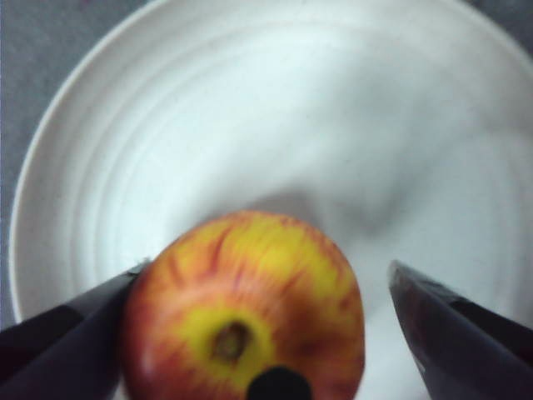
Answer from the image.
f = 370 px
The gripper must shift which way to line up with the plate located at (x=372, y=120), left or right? right
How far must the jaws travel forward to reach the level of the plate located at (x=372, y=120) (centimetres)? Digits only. 3.8
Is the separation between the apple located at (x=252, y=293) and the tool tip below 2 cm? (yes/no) No
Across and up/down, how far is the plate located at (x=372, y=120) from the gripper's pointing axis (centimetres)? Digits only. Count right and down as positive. (4.0, -4.7)
